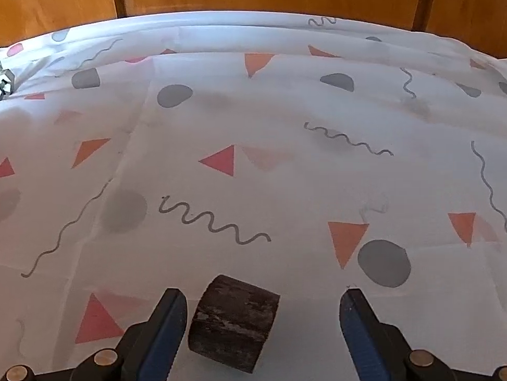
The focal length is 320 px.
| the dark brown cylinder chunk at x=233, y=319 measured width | 0.027 meters |
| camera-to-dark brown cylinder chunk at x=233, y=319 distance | 0.109 meters |
